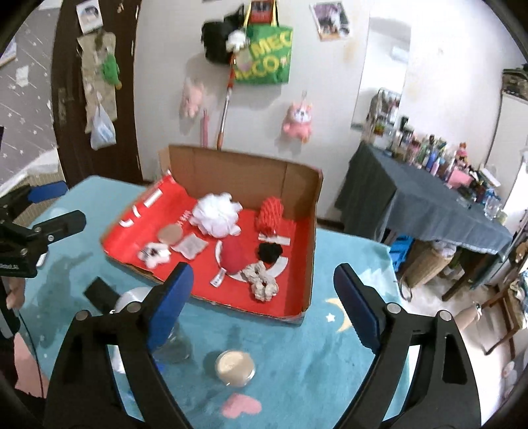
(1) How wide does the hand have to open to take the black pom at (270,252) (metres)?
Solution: roughly 0.043 m
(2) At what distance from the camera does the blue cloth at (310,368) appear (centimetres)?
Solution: Roughly 21.3 cm.
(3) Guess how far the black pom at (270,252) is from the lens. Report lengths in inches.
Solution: 13.9 in or so.
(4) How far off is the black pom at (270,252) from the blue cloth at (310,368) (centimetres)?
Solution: ~20.8 cm
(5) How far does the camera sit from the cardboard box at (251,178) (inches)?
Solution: About 17.1 in from the camera.
